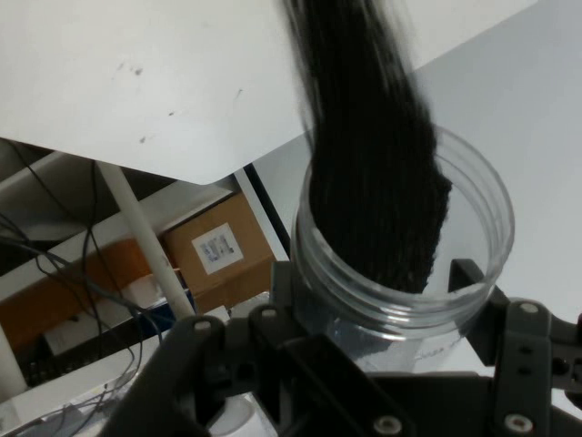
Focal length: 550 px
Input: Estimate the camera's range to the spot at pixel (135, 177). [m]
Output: 1.380 m
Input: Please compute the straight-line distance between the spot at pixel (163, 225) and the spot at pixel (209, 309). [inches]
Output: 9.6 in
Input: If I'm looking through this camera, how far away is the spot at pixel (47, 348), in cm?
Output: 132.1 cm
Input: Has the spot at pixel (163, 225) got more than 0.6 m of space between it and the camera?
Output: yes
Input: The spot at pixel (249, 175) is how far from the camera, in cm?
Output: 93.9 cm
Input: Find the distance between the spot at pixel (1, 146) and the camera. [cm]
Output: 134.8 cm
